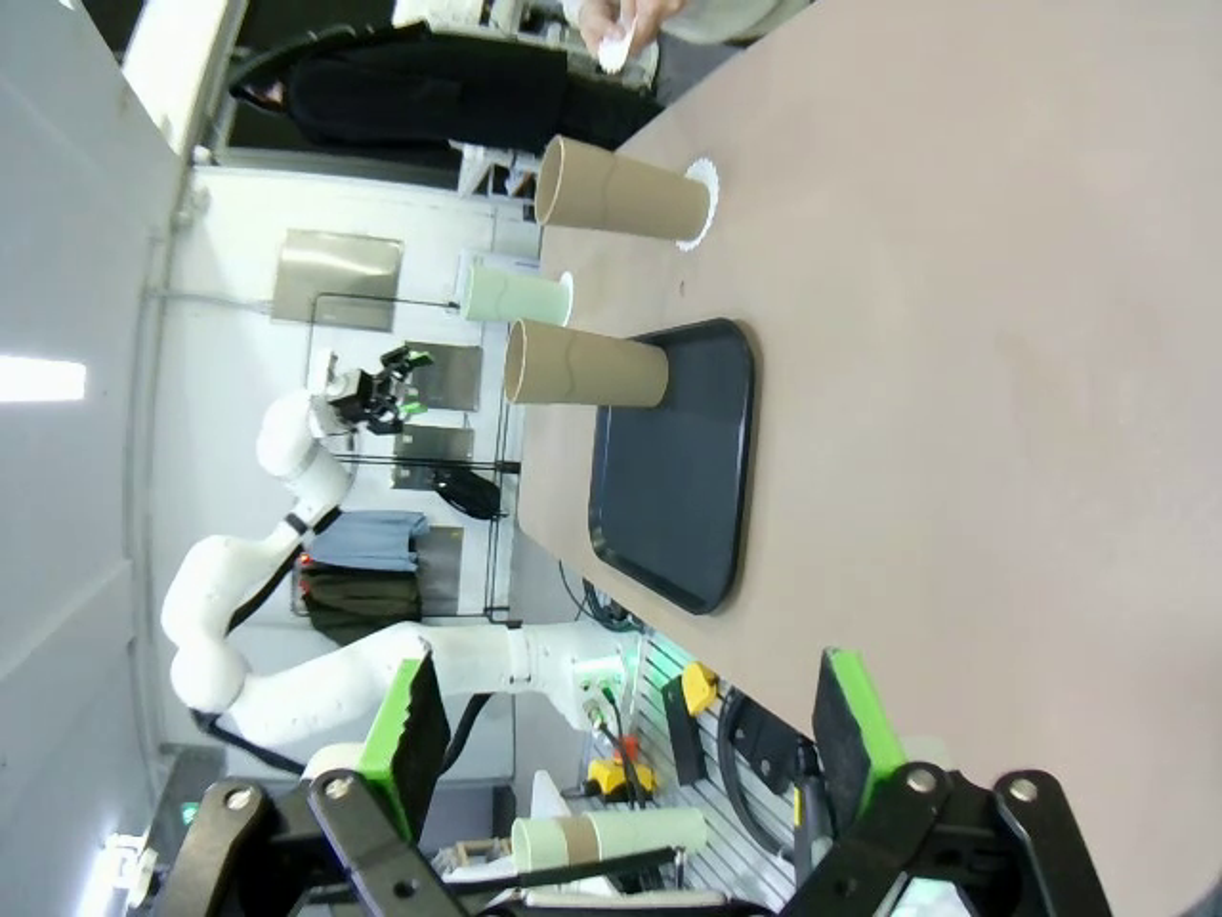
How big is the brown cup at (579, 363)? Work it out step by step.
Real size ≈ 16.7 cm
Edge pixels: (507, 361), (667, 367)
Size in the image = √((667 - 507)² + (367 - 361)²) = 160 px
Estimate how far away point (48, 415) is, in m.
2.281
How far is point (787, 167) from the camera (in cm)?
52.3
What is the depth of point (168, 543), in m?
3.755
